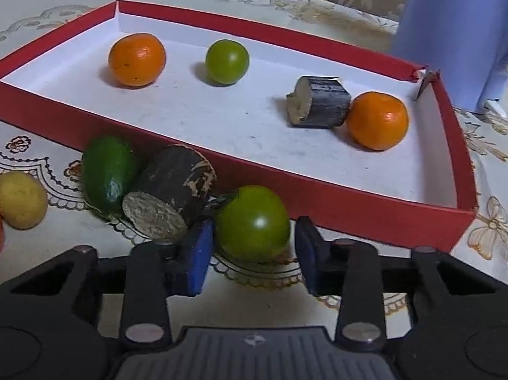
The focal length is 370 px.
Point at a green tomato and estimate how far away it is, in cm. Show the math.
Location: (226, 56)
Edge pixels: (227, 39), (227, 84)
Apparent size = 84 − 39 = 45 px
Physical size ≈ 3.5 cm
Depth = focal length × physical size ÷ apparent size = 370 × 3.5 ÷ 45 = 28.8 cm
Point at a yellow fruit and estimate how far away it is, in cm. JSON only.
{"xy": [18, 196], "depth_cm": 14.1}
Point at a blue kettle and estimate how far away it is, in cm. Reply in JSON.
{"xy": [464, 20], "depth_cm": 30.3}
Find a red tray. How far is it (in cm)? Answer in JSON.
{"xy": [404, 187], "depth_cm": 22.2}
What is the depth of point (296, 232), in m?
0.127
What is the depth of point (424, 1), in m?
0.336
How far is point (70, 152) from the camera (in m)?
0.202
